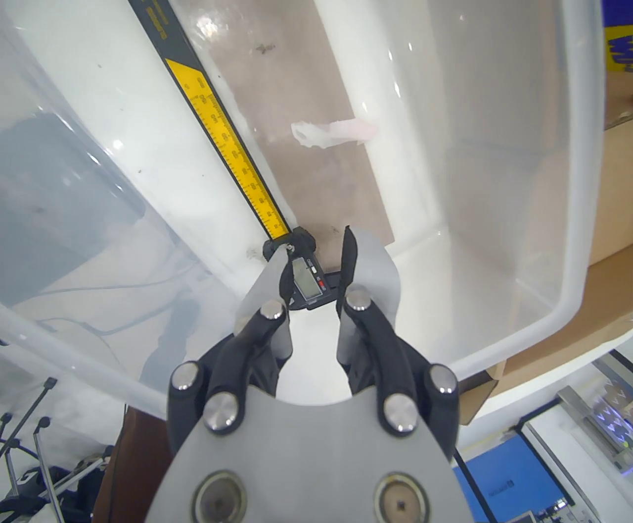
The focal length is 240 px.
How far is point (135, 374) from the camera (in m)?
0.094
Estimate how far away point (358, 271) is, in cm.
10.0
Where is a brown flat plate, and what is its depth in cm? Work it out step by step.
Location: (307, 89)
Opposite edges: (253, 138), (344, 85)
Apparent size = √((344 - 253)² + (138 - 85)²) = 105 px
True size ≈ 5.8 cm
Depth = focal length × true size / apparent size = 240 × 5.8 / 105 = 13.3 cm
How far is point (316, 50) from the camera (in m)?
0.117
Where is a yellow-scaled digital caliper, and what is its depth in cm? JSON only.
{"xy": [233, 143], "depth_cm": 12.7}
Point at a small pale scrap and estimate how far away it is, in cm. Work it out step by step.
Location: (332, 132)
Opposite edges: (293, 136), (376, 131)
Apparent size = √((376 - 293)² + (136 - 131)²) = 83 px
True size ≈ 5.0 cm
Depth = focal length × true size / apparent size = 240 × 5.0 / 83 = 14.5 cm
